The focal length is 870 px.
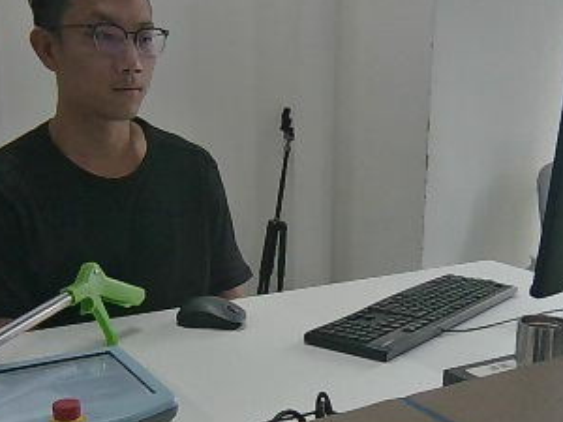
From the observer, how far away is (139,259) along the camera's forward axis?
4.780ft

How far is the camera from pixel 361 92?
2.612 m

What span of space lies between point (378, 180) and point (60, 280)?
53.14 inches

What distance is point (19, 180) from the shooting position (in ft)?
4.640

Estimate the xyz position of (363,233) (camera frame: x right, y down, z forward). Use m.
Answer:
(0.248, 0.068, 2.649)

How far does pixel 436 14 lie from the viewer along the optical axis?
7.789ft

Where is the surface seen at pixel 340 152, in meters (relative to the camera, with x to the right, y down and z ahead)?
(0.182, -0.177, 2.706)

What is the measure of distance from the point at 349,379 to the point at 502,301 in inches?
18.22

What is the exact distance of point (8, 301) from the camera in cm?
138.6

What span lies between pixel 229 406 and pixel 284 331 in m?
0.305

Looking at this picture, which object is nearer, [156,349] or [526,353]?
[526,353]

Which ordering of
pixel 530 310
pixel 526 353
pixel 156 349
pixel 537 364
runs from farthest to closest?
pixel 530 310, pixel 156 349, pixel 526 353, pixel 537 364

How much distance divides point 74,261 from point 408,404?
79.6cm

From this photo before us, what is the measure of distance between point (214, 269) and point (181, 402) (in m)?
0.553

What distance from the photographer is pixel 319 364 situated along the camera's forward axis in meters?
1.152

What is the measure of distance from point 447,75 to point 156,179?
118.2 cm

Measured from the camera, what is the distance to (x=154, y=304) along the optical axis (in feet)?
4.821

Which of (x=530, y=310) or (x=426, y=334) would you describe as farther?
(x=530, y=310)

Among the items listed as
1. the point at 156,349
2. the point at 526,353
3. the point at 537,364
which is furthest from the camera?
the point at 156,349

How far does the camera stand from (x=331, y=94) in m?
2.727

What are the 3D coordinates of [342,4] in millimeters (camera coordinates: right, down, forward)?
(182, -602, 2647)

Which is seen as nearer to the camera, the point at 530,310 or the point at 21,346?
the point at 21,346

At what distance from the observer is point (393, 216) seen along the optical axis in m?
2.543
